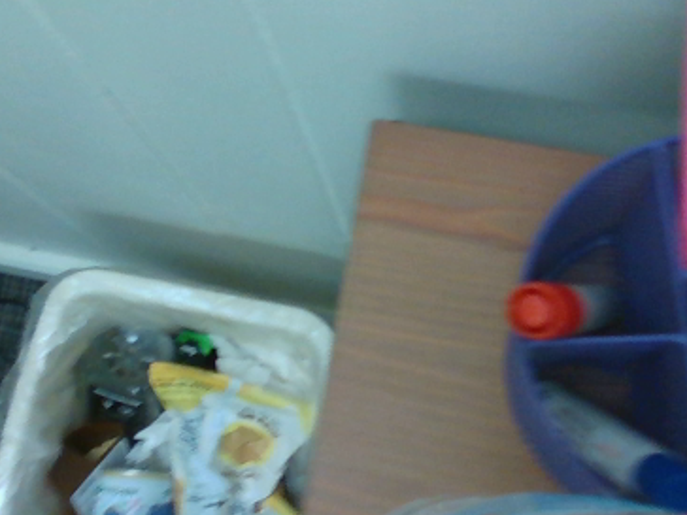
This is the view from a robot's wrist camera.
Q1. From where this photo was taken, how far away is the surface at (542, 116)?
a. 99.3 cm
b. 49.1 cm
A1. b

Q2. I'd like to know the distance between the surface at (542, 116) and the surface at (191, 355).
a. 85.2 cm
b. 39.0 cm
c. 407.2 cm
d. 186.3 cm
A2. b

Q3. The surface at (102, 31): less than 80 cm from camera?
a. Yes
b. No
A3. a

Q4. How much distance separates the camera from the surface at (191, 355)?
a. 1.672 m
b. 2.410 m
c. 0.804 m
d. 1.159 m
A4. c

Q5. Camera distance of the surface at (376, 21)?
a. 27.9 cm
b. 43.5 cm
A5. b

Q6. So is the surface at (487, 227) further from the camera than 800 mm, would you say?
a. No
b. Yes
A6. a

